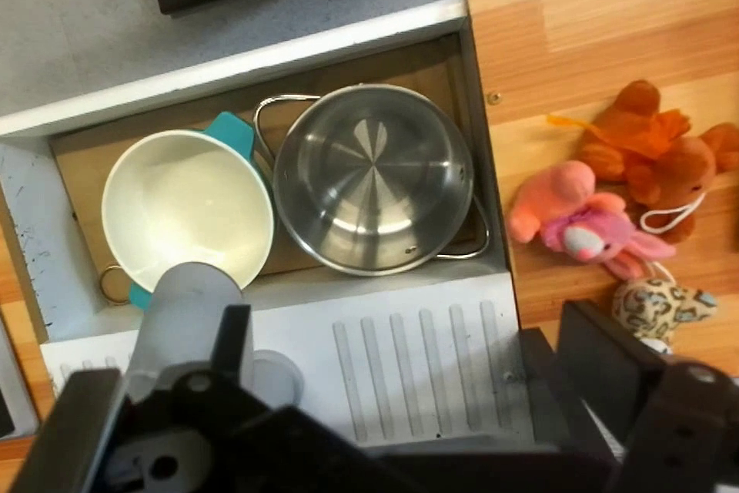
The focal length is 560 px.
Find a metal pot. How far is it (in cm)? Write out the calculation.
Position in the image: (372, 167)
Edge pixels: (274, 196), (470, 158)
Apparent size = √((470 - 274)² + (196 - 158)²) = 200 px
Physical size ≈ 13.1 cm
Distance = focal length · physical size / apparent size = 560 · 13.1 / 200 = 36.7 cm
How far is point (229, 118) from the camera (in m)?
0.378
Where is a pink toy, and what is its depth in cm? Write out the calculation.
Position in the image: (594, 235)
Edge pixels: (557, 218), (655, 260)
Apparent size = √((655 - 557)² + (260 - 218)²) = 107 px
Physical size ≈ 5.5 cm
Distance = focal length · physical size / apparent size = 560 · 5.5 / 107 = 28.8 cm
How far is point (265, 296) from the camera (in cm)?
39.8
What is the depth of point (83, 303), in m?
0.454
